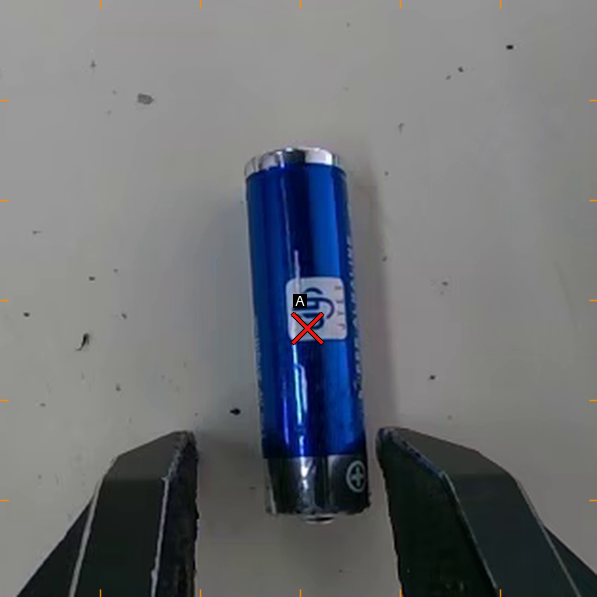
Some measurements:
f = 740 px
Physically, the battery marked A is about 49 millimetres in length.
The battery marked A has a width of 13 millimetres.
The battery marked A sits 96 millimetres from the camera.
